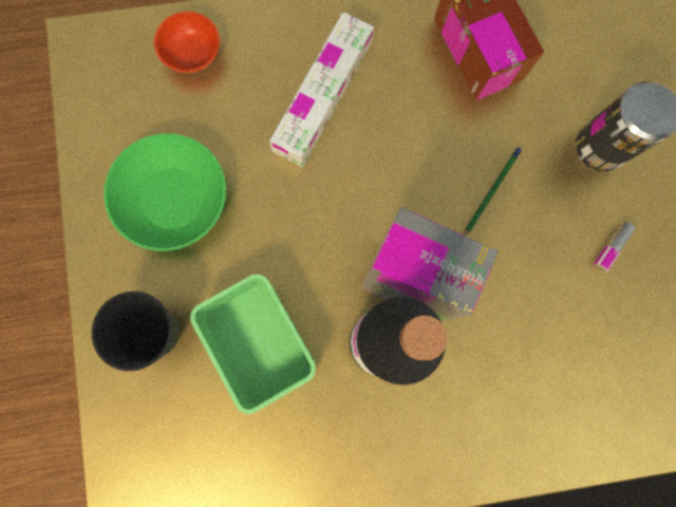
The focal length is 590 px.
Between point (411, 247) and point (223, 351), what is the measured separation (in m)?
0.277

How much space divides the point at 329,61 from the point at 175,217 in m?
0.262

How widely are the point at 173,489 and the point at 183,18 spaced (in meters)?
0.561

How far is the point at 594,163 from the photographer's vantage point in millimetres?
718

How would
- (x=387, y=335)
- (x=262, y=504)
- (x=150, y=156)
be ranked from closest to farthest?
(x=387, y=335) < (x=262, y=504) < (x=150, y=156)

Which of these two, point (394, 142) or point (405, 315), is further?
point (394, 142)

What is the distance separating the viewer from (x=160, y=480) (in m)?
0.667

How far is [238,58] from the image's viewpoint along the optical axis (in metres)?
0.750

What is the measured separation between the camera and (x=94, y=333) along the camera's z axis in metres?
0.607

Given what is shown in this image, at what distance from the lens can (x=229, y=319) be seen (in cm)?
69.4

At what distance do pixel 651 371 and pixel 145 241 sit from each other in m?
0.613

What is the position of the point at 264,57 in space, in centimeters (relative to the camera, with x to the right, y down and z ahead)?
(-9.3, -24.9, 75.1)

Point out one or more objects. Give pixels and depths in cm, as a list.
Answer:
- bin [252, 343]: 69.1 cm
- bowl [187, 41]: 74.7 cm
- box [430, 266]: 53.7 cm
- cup [133, 331]: 68.8 cm

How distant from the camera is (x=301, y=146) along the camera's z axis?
0.692 meters

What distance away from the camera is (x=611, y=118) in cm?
64.7

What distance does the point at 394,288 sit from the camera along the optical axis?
0.590 metres

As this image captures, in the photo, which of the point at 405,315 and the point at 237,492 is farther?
the point at 237,492

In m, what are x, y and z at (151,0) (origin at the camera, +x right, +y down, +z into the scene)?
(-0.539, -0.732, 1.713)
